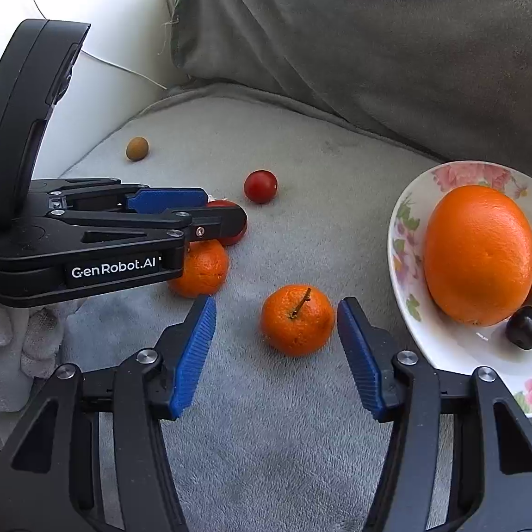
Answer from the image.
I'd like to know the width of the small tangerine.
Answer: ~0.036m
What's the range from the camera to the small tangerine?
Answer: ~0.125m
